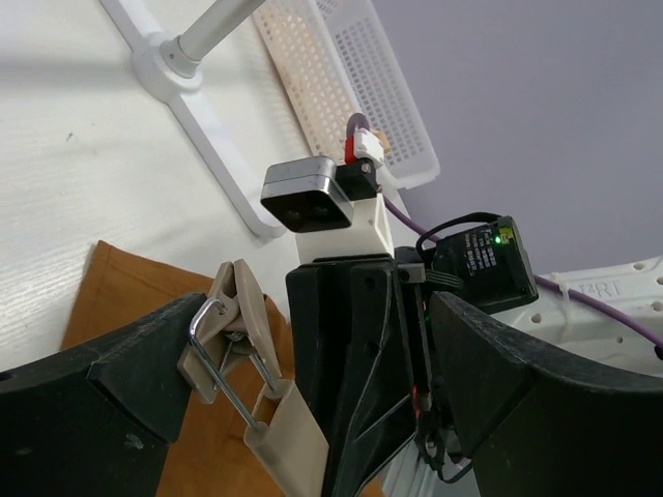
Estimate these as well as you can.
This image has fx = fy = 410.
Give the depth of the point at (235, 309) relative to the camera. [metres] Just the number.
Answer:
0.138
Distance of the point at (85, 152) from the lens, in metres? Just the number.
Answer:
0.294
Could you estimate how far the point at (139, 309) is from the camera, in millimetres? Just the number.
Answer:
288
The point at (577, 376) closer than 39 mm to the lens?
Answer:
No.
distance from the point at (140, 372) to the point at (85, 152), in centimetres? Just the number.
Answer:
25.9
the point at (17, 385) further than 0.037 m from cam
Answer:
Yes.
